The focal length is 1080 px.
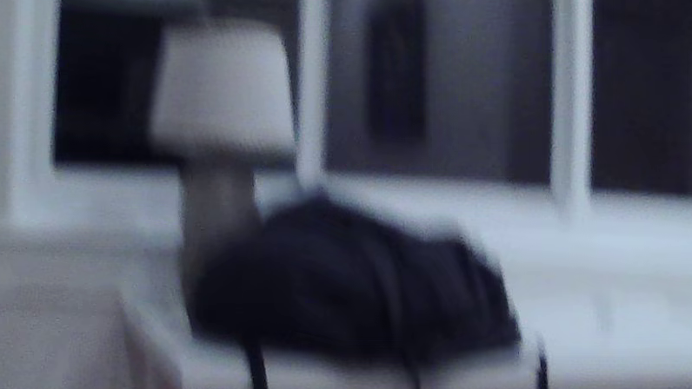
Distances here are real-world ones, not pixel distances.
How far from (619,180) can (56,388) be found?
0.871m

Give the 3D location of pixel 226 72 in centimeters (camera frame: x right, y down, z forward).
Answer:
(-10.9, -11.2, 97.1)

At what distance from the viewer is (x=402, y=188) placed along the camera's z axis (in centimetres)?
147.6

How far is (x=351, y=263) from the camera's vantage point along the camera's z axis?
854 millimetres

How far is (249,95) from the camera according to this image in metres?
0.973

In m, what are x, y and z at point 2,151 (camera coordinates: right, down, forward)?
(-0.428, -0.058, 1.275)

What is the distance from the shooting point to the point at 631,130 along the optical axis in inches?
62.40

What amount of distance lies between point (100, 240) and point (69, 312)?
10.1cm

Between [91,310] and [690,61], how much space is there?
0.973 metres

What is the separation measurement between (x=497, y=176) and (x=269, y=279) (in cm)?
71.5

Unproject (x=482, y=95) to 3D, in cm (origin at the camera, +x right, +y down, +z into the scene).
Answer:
(19.0, -14.0, 150.3)

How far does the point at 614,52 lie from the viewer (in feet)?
5.135

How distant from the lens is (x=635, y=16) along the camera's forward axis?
61.85 inches

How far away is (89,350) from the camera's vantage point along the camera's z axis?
4.326 ft

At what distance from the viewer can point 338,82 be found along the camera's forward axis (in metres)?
1.439

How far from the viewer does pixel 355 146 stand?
1.453 meters
